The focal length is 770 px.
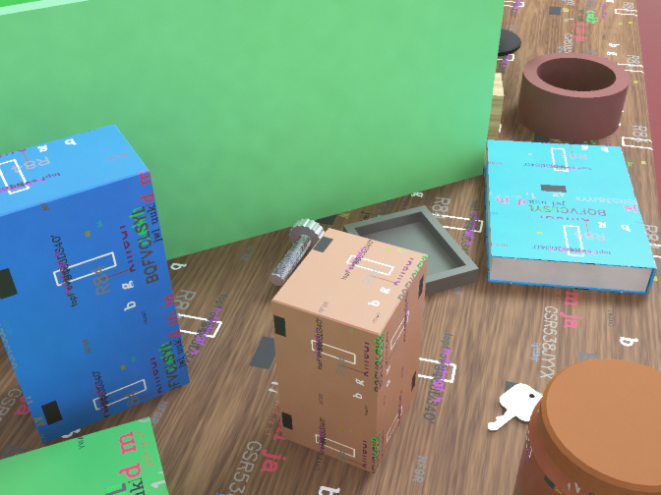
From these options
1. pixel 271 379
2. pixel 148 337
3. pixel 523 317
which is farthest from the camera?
pixel 523 317

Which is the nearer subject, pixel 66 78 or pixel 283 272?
pixel 66 78

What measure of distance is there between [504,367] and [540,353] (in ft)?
0.101

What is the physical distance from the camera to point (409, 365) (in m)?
0.472

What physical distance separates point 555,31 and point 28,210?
77.2 centimetres

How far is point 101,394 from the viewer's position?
484mm

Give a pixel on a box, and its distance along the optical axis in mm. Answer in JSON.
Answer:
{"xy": [73, 275], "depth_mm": 425}

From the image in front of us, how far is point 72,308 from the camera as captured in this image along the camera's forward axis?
43.6cm

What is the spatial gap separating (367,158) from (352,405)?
27.4cm

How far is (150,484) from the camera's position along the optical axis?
0.420 meters

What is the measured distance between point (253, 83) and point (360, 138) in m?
0.112

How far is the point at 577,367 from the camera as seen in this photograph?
382mm

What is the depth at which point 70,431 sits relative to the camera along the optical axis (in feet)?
1.598

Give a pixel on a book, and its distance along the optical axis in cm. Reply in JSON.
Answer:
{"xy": [564, 218], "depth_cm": 61.9}

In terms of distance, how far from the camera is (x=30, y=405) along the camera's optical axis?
45.8 cm

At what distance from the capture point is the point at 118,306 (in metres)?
0.453

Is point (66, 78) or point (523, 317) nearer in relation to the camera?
point (66, 78)

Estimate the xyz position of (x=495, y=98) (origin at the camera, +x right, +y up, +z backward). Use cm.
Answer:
(15.8, 14.3, -74.0)

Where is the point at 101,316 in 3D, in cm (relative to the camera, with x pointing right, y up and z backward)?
(-13.5, -4.1, -45.0)
